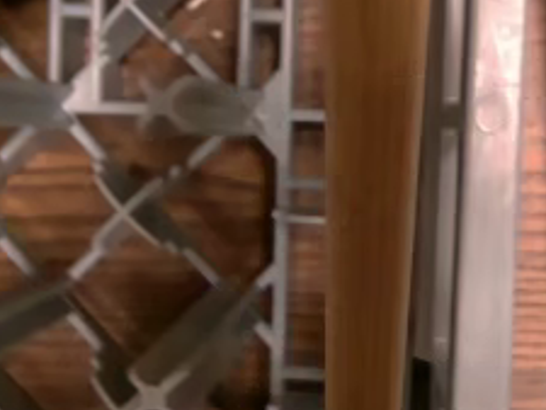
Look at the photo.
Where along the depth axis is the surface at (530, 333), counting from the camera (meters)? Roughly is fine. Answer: 0.23 m
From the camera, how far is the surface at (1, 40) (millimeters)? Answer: 225 mm
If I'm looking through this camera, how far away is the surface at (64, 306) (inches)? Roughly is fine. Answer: 9 in
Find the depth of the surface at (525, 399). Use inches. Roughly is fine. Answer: 9 in
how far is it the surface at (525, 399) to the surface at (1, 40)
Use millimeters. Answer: 181 mm
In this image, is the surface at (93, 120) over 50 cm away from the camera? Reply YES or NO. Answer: NO
